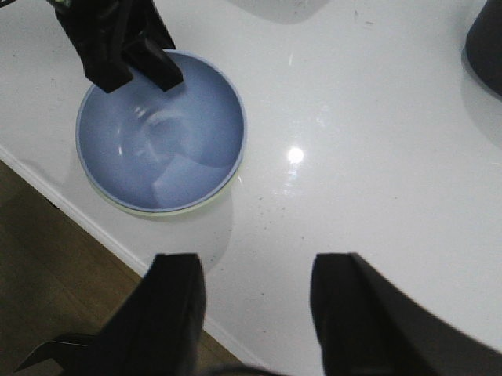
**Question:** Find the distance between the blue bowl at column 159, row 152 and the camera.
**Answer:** Estimated at 361 millimetres.

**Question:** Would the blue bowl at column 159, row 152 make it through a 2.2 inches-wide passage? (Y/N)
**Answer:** N

